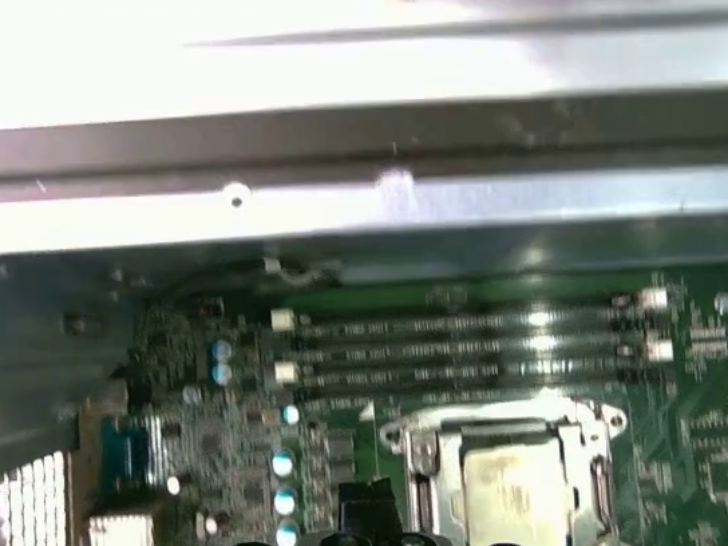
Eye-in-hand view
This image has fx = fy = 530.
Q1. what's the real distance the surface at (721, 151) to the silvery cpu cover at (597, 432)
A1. 16.5 cm.

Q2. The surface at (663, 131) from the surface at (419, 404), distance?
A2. 15.9 cm.

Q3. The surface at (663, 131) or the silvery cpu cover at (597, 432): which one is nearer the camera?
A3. The surface at (663, 131).

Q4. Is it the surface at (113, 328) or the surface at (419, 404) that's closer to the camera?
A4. The surface at (113, 328).

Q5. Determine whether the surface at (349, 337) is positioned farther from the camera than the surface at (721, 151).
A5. Yes.

